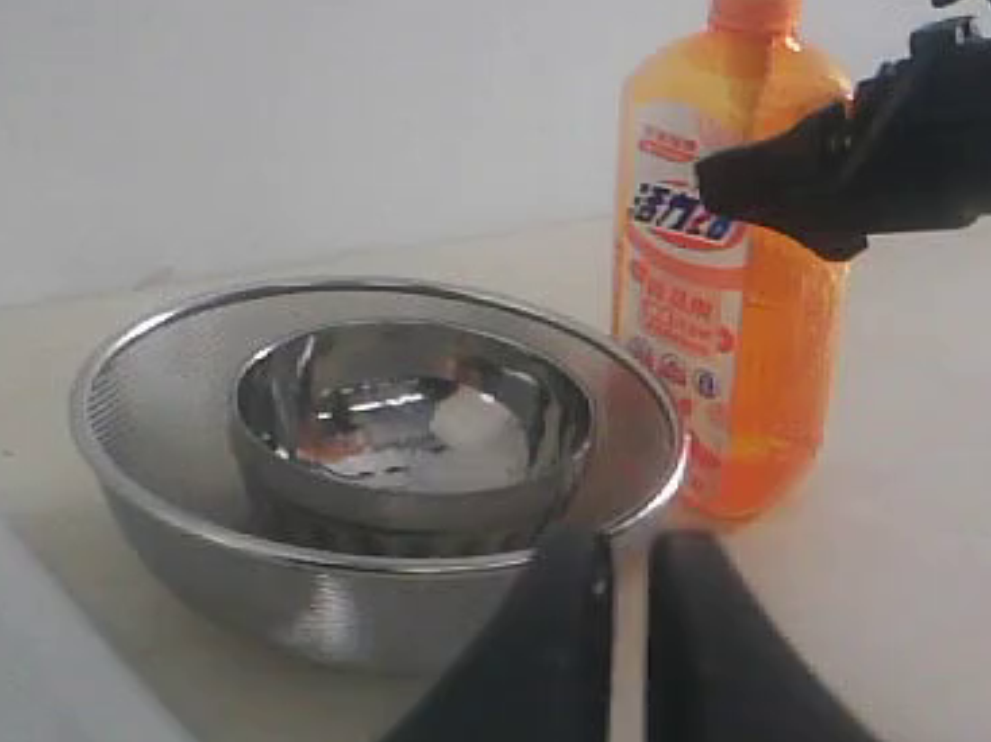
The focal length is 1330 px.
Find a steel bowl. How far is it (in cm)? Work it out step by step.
Pixel: (400, 438)
Endpoints: (233, 438), (590, 438)
Size in the image = 590 − 233 = 357 px
Real size ≈ 13.2 cm
Depth = focal length × real size / size in the image = 1330 × 13.2 / 357 = 49.2 cm
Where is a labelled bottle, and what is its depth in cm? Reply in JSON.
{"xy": [725, 308], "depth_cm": 55.3}
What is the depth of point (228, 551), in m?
0.399
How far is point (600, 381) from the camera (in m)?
0.554
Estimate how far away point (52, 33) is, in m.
0.632
